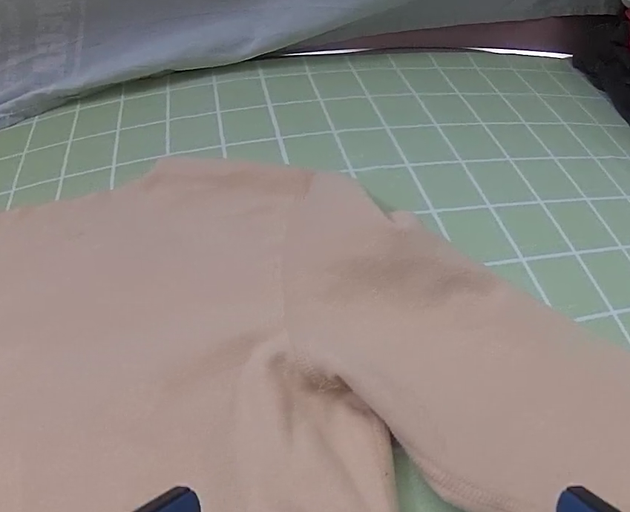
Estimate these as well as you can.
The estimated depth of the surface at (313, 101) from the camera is 41 cm.
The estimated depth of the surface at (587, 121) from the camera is 42 cm.
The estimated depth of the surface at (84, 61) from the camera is 42 cm.
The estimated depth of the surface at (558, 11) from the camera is 49 cm.
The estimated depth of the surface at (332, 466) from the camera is 21 cm.
